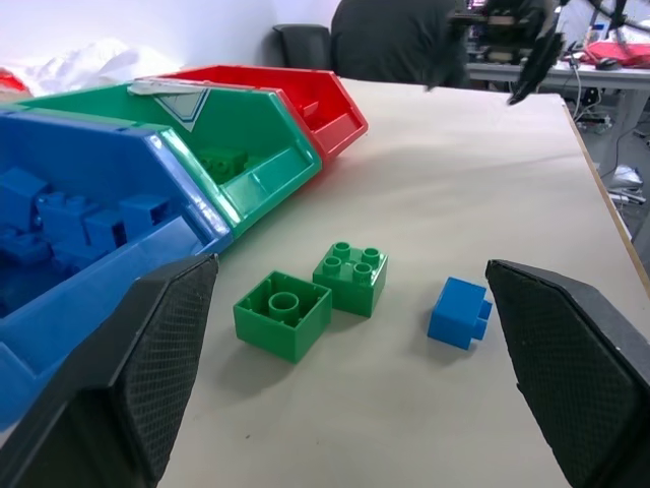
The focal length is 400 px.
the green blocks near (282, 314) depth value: 17.3 centimetres.
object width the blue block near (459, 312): 2.4 centimetres.
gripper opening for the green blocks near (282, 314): 3.8 centimetres.
